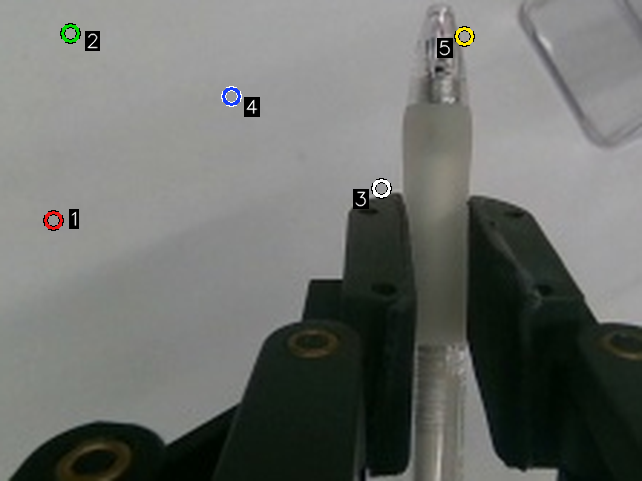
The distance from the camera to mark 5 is 8 inches.
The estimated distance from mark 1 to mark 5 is 5 inches.
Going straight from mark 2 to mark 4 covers 2 inches.
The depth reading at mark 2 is 7 inches.
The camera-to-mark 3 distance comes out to 7 inches.
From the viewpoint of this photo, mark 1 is 7 inches away.
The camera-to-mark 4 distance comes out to 7 inches.
